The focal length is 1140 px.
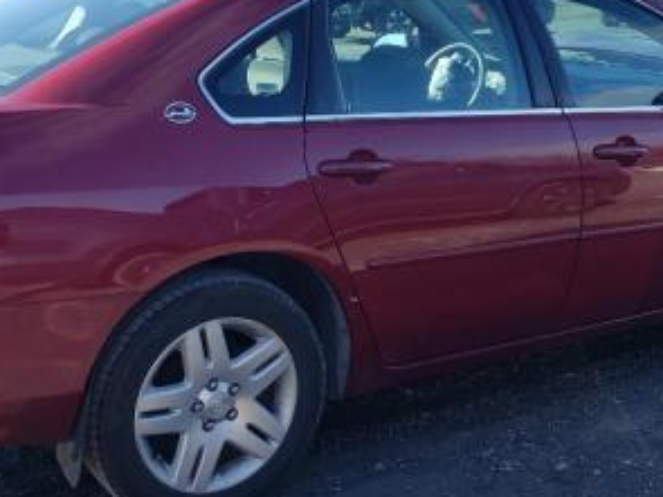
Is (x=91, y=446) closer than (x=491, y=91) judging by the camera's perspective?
Yes

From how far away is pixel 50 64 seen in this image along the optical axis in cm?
320

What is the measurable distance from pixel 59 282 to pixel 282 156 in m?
0.76

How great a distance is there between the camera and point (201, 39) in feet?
10.7

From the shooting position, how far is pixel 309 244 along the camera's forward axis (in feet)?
11.0

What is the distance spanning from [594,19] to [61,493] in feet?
8.33

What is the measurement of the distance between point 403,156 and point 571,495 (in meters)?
1.22

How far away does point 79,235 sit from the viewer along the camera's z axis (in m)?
2.93

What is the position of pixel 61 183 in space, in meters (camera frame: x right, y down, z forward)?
(-0.69, -0.17, 2.91)

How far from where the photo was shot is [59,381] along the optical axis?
3.00 meters

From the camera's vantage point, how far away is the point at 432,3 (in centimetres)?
385

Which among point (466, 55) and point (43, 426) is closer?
point (43, 426)

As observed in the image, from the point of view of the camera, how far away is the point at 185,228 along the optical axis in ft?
10.2

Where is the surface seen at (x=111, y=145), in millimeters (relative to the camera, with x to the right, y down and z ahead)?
(-586, -275, 3008)

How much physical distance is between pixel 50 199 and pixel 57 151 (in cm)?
13

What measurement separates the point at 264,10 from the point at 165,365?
1096 millimetres

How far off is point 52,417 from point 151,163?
0.73 meters

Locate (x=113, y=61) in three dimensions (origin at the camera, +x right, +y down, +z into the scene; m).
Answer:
(-0.61, -0.52, 3.14)

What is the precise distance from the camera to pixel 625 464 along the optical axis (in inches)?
155

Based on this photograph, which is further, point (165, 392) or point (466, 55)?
point (466, 55)

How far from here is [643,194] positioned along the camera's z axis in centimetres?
421
